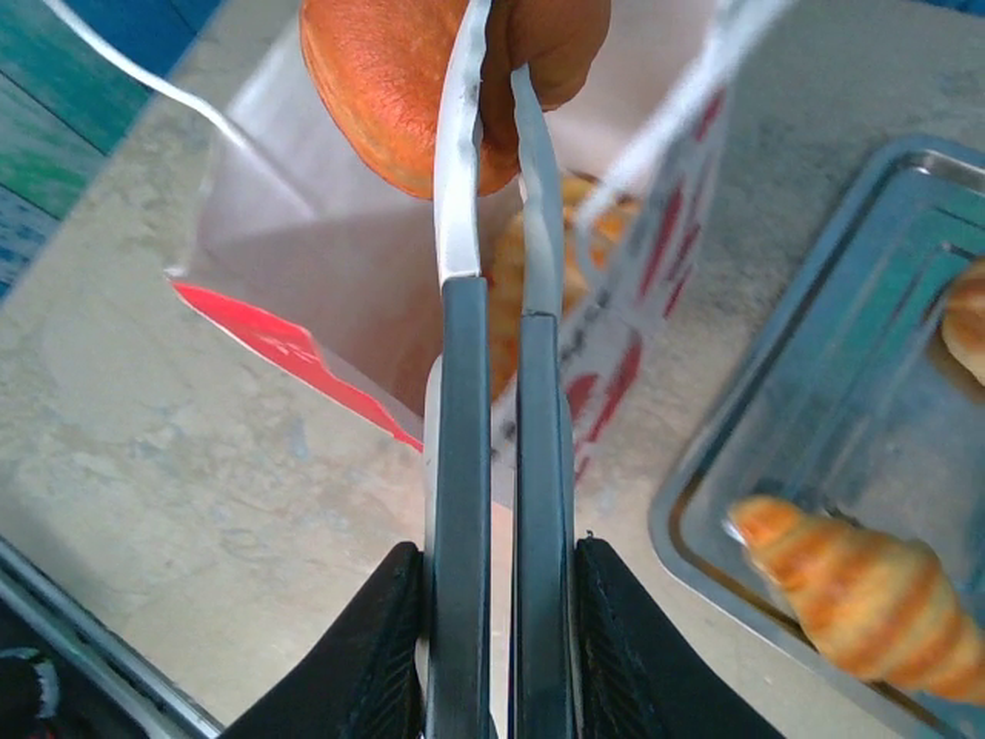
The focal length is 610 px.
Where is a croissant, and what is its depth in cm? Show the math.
Pixel: (870, 596)
Opposite edges: (839, 667), (879, 533)
Apparent span = √((879 − 839)² + (667 − 533)²) = 140 px
Real span ≈ 7.5 cm
Distance from the camera = focal length × real span / apparent span = 610 × 7.5 / 140 = 32.7 cm
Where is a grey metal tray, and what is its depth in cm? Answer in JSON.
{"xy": [850, 414], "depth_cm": 38.2}
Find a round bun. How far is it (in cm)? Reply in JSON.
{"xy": [377, 54], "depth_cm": 14.8}
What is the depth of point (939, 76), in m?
0.44
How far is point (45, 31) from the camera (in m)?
0.53
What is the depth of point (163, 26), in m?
0.61
